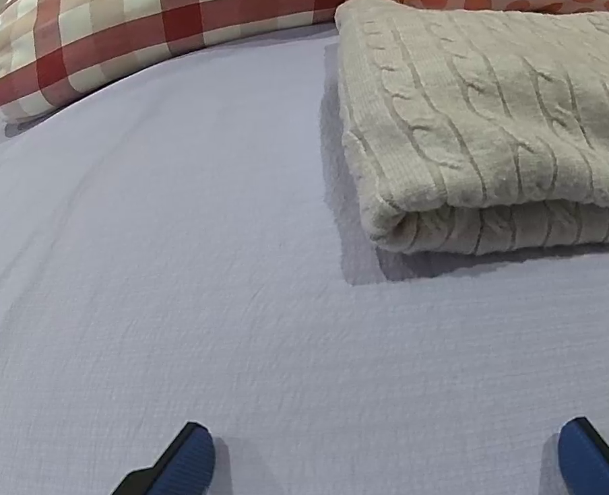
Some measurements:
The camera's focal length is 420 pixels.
[INFO] point x=155, y=180 behind point x=444, y=479 (depth): 12 centimetres
[INFO] point x=250, y=171 vs point x=366, y=308 nearer camera: Point x=366, y=308
[INFO] point x=371, y=345 camera distance: 13 centimetres
[INFO] point x=433, y=18 z distance from camera: 18 centimetres
[INFO] point x=369, y=271 depth from viewpoint: 15 centimetres
[INFO] point x=155, y=180–point x=250, y=171 distance: 5 centimetres
